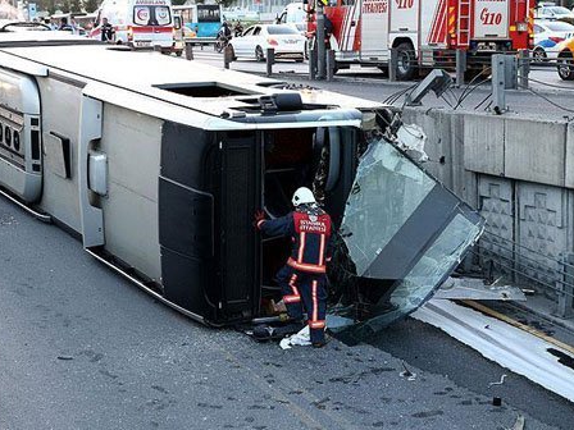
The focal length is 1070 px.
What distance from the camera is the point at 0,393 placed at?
876cm

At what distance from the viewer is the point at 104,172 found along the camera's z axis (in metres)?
12.2

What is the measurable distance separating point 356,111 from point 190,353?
114 inches

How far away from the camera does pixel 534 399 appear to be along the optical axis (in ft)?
29.7

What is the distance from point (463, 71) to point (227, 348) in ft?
43.8

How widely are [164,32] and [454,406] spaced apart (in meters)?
32.7

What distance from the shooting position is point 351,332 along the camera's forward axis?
1057 centimetres

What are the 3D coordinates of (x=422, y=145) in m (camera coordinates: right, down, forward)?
(1.42, -0.73, 11.27)

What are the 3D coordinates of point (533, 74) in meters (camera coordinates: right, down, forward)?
(6.68, -3.80, 29.15)

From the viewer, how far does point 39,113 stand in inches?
572

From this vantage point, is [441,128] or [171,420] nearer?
[171,420]

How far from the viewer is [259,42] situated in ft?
135

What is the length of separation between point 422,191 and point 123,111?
3415mm

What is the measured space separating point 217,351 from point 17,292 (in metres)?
3.00

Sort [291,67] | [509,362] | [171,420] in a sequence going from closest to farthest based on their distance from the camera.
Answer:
[171,420]
[509,362]
[291,67]

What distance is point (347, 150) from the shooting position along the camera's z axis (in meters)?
10.7

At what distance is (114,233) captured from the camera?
1240 cm

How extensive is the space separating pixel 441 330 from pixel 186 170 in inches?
120

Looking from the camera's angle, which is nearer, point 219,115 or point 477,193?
point 219,115

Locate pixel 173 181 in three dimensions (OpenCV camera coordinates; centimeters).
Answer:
(-111, -33, 1048)

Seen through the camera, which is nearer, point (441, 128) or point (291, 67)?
point (441, 128)

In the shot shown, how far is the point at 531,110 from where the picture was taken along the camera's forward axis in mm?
16288

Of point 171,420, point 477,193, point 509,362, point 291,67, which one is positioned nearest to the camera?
point 171,420
